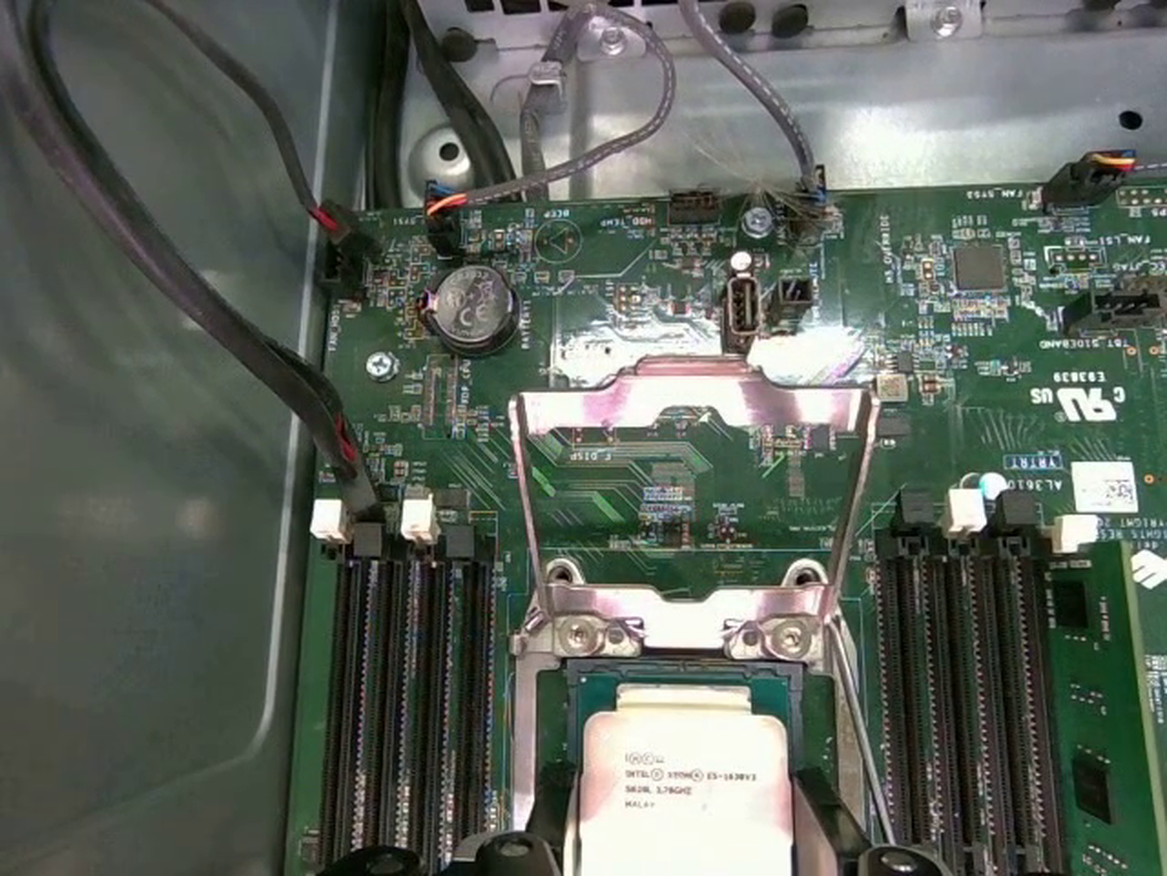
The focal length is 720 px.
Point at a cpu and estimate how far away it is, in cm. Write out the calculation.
Pixel: (690, 785)
Endpoints: (578, 780), (790, 780)
Size in pixels = 790 - 578 = 212 px
True size ≈ 4.3 cm
Distance from the camera = focal length × true size / size in pixels = 720 × 4.3 / 212 = 14.6 cm
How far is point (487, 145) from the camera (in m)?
0.205
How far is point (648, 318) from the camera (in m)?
0.178
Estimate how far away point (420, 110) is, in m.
0.215
